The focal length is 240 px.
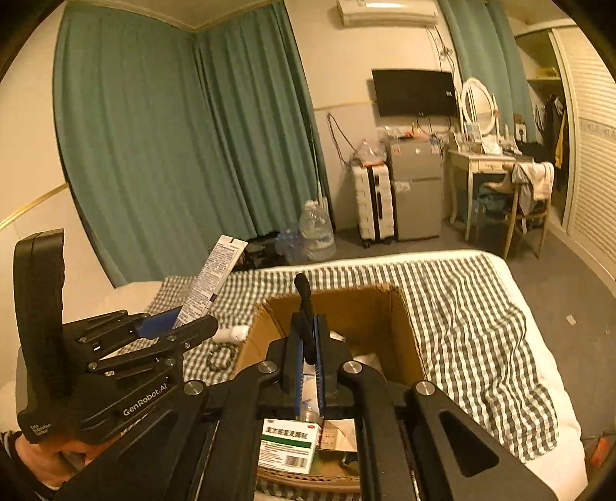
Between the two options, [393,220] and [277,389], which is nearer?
[277,389]

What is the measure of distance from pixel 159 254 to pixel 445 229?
219.6 centimetres

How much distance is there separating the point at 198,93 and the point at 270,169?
1.037m

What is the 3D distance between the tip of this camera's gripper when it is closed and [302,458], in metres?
0.209

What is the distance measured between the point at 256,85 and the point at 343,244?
1668 mm

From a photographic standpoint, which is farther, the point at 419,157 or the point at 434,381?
the point at 419,157

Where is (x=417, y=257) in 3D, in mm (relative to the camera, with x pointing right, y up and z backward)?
(299, 4, -598)

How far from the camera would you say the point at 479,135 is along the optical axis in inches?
55.79

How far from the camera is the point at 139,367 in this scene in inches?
4.09

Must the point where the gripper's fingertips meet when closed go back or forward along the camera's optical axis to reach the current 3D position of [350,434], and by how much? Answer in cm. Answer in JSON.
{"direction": "forward", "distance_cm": 10.6}

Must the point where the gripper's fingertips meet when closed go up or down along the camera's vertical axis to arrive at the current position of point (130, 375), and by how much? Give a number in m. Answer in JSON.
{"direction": "down", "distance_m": 0.027}

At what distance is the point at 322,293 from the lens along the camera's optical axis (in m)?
0.365

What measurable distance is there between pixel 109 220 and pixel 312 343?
1.300m

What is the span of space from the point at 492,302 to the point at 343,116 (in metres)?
1.867

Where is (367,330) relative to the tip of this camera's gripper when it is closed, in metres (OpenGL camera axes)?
(0.106, -0.091, -0.272)

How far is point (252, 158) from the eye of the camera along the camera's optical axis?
82.03 inches

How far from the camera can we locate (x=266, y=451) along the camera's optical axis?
0.706ft

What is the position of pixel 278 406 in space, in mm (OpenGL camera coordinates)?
(-9, -47, -65)

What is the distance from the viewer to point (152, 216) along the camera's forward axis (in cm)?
119.3

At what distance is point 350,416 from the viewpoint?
68 millimetres

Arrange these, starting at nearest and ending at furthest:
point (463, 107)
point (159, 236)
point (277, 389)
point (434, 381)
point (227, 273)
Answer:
point (277, 389) → point (227, 273) → point (434, 381) → point (159, 236) → point (463, 107)

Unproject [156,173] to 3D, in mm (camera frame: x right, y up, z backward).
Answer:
(-944, 536, -1212)

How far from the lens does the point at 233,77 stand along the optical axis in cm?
166.5

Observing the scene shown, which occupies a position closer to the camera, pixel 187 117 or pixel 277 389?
pixel 277 389

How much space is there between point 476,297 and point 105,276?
4.493ft

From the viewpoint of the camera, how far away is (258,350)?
13.34 inches

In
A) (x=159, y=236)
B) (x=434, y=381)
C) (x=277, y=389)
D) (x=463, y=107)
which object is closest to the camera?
(x=277, y=389)
